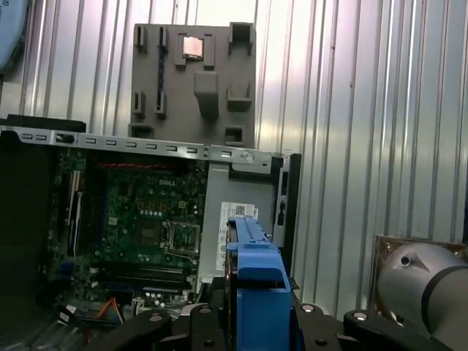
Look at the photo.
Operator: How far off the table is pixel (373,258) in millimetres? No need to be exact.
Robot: 0 millimetres
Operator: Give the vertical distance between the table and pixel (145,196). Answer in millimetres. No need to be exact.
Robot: 20 millimetres
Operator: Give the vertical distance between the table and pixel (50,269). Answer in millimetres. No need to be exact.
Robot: 22 millimetres
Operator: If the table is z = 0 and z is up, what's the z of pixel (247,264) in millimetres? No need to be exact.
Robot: 373 millimetres
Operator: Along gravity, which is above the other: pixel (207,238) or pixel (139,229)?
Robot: pixel (207,238)
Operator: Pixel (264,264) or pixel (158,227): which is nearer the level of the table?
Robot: pixel (158,227)
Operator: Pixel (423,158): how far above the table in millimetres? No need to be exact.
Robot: 0 millimetres
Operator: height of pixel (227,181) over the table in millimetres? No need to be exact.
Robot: 161 millimetres
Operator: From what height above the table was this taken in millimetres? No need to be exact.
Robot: 493 millimetres
